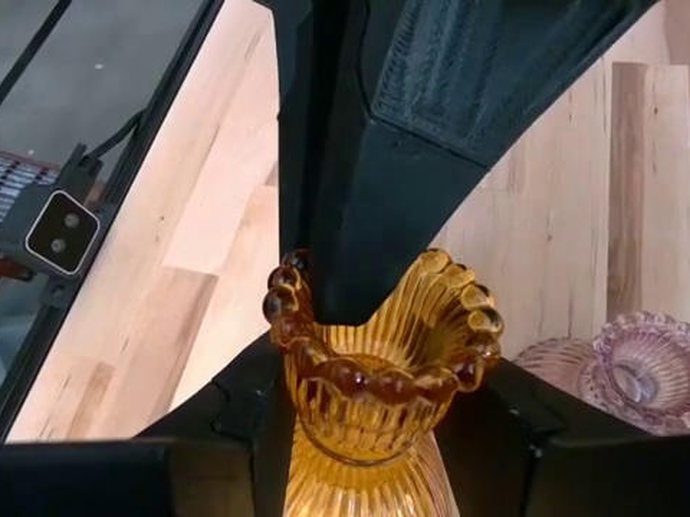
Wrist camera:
* **the surface at (646, 61) z distance from camera:** 326 mm
* **the surface at (637, 401) z distance from camera:** 151 mm
* **the surface at (319, 292) z distance from camera:** 81 mm
* **the surface at (203, 345) z distance from camera:** 278 mm
